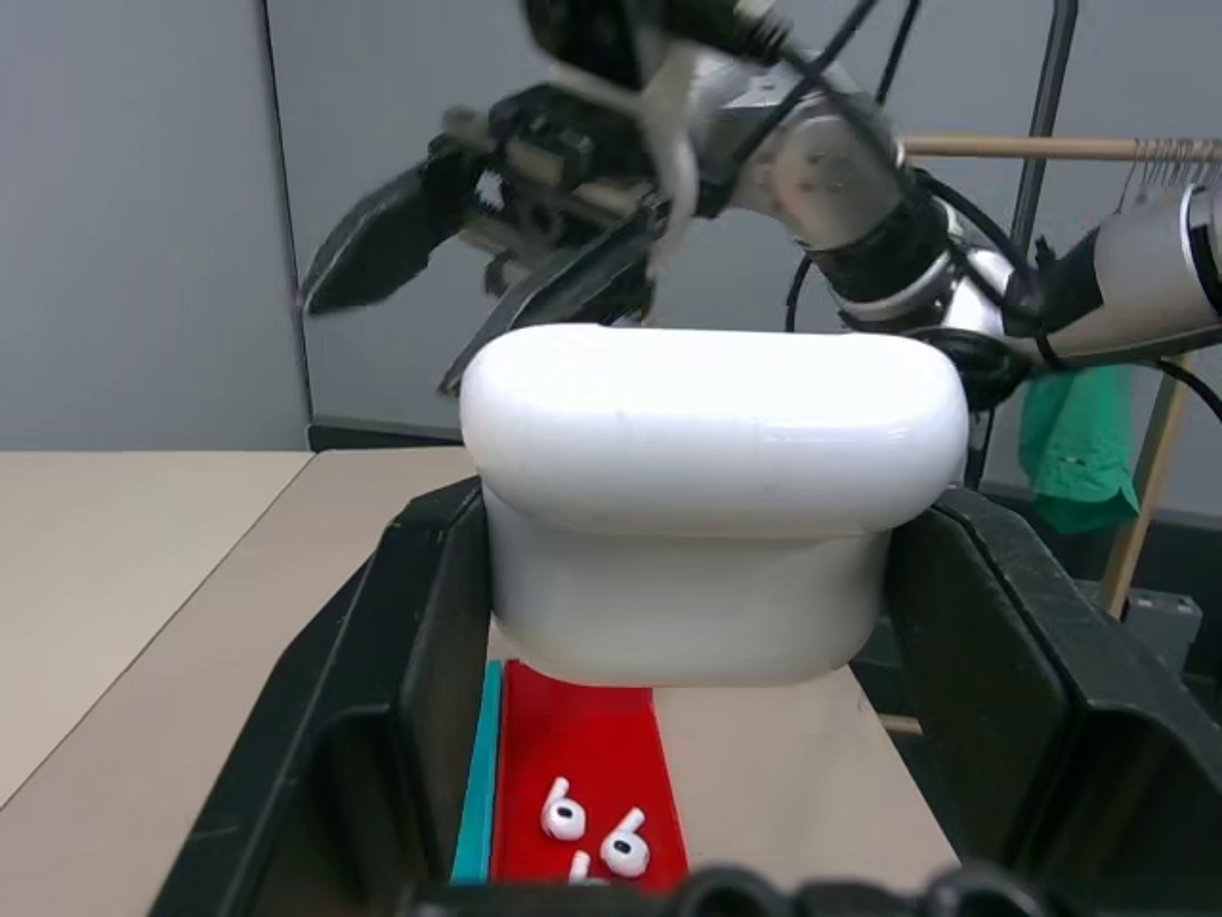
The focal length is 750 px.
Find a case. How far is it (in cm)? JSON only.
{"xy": [718, 495], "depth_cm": 7.5}
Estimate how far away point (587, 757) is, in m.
0.314
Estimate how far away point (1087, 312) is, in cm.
31.8
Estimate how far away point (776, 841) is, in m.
0.281
